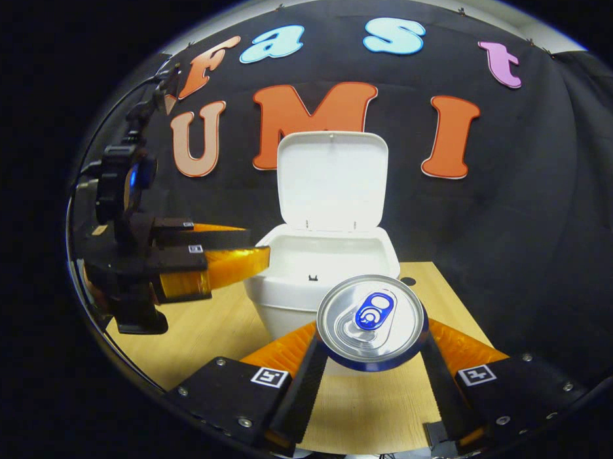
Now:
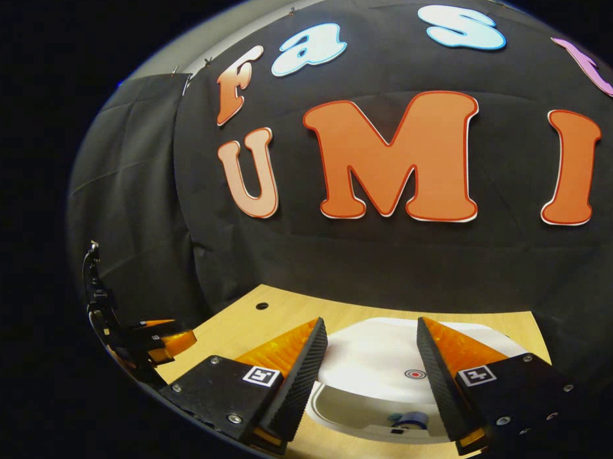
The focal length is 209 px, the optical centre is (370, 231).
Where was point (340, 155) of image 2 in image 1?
[275, 122]
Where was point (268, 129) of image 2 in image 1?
[223, 102]
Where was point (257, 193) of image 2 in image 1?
[200, 155]
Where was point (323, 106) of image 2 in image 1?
[270, 88]
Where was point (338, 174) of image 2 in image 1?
[271, 135]
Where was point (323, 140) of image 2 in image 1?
[265, 111]
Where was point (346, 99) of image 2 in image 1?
[289, 84]
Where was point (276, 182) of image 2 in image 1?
[220, 143]
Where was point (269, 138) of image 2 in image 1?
[222, 109]
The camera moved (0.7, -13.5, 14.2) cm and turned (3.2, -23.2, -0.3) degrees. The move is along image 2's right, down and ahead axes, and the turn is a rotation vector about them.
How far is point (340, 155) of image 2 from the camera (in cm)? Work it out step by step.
Same point in image 1: (275, 122)
Lens distortion: too large to triangulate
Estimated depth: about 39.6 cm
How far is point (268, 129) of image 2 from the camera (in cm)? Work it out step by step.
Same point in image 1: (223, 102)
Lens distortion: too large to triangulate
Estimated depth: about 42.3 cm
